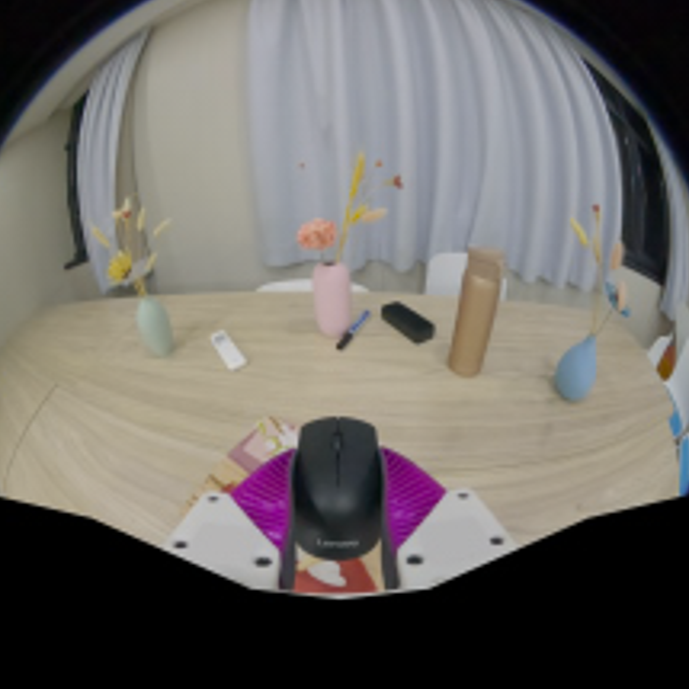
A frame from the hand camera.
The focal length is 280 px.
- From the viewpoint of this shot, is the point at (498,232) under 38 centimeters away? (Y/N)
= N
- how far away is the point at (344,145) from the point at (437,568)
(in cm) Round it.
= 98
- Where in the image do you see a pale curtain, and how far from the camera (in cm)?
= (366,116), 74 centimeters
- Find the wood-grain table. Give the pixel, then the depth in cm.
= (110,389), 42 centimeters
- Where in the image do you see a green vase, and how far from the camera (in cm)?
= (155,322), 46 centimeters
